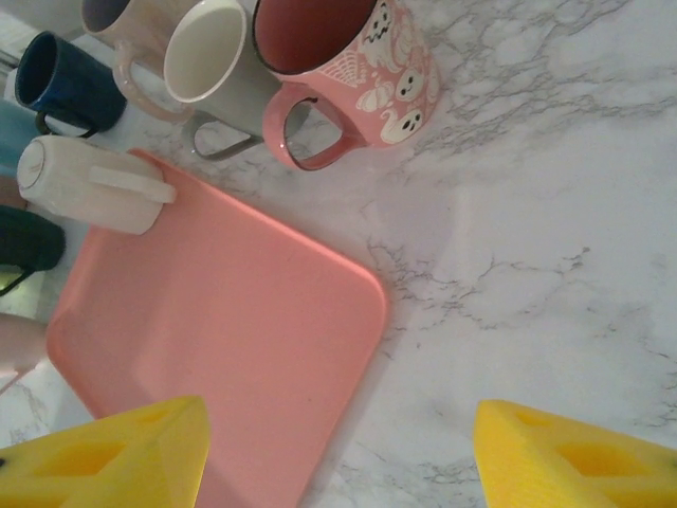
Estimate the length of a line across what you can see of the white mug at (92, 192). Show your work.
True size ≈ 7.1 cm
Endpoints: (85, 221), (105, 150)
Size in pixels = √((105 - 85)² + (221 - 150)²) = 74 px
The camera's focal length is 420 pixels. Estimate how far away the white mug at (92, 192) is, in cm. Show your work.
Depth = focal length × true size / size in pixels = 420 × 7.1 / 74 = 40.3 cm
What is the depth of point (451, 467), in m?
0.266
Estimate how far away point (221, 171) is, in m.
0.413
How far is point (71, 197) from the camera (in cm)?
37.2
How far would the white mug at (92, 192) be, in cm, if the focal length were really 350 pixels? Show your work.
Depth = focal length × true size / size in pixels = 350 × 7.1 / 74 = 33.6 cm
